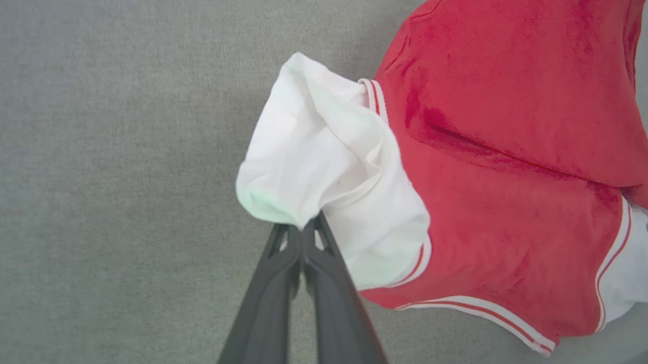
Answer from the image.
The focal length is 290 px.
| camera proximity point (x=197, y=206) vs point (x=181, y=16) | point (x=197, y=206) |
